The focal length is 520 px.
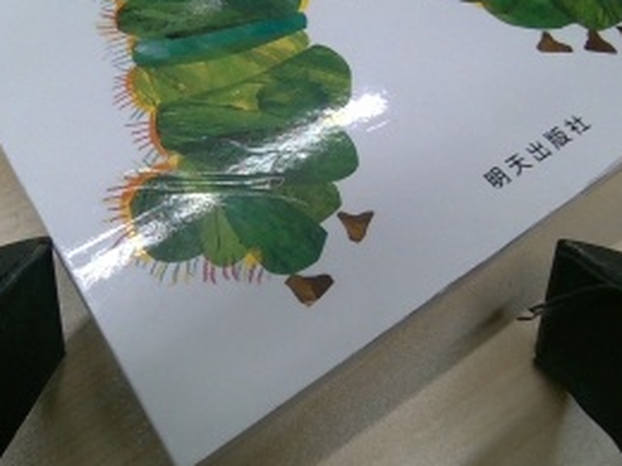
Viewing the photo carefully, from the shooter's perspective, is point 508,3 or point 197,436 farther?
point 508,3

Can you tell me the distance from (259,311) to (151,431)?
30 millimetres

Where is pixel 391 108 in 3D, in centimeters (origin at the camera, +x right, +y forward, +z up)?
(1.6, 11.0, 2.6)

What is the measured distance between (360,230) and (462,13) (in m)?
0.06

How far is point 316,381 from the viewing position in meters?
0.09

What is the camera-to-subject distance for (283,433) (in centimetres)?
9.1

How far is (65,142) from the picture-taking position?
0.10 meters

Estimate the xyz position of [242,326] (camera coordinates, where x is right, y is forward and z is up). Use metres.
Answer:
(-0.012, 0.086, -0.016)

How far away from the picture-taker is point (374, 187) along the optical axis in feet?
0.33

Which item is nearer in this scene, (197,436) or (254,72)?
(197,436)

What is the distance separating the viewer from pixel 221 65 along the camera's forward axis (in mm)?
111

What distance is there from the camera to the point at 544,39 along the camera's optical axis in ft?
0.38

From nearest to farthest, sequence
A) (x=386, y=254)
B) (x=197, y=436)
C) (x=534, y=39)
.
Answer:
(x=197, y=436), (x=386, y=254), (x=534, y=39)

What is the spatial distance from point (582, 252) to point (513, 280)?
0.073ft

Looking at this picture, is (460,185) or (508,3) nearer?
(460,185)

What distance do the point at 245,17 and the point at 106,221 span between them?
57 millimetres

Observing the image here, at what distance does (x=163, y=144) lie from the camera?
0.10 m

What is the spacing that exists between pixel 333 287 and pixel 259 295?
0.043 ft

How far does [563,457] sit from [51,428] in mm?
90

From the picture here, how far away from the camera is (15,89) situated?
0.10 metres

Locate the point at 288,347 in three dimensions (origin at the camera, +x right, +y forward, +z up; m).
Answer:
(-0.004, 0.086, -0.019)

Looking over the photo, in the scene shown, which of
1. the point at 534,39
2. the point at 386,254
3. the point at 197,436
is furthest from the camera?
the point at 534,39

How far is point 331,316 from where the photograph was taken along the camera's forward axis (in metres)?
0.09
